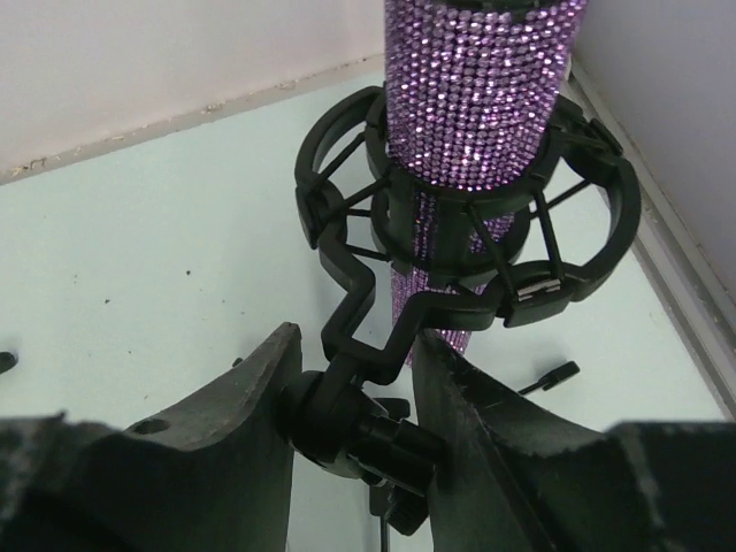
Question: Depth of point x=298, y=309 from the viewer?
Answer: 12.7 in

Question: Compute the norm of the vector from point x=298, y=309 to point x=71, y=162.
Answer: 10.5 in

Question: Tell me how far into the scene point x=238, y=304 sits, measured from the camera.
Answer: 13.0 in

Question: Please determine how far apart point x=85, y=56 and point x=450, y=404 are.
Answer: 15.8 in

Question: Measure the straight-line distance from point x=238, y=304 to point x=267, y=112.
Answer: 6.6 in

Question: Please report the distance between the lens and point x=267, y=112.
Answer: 15.8 in

Question: Tell me the distance between the camera and point x=71, y=162.
Answer: 16.8 in

Question: Point x=85, y=56 closer than point x=554, y=284? Reply YES or NO.
Answer: NO

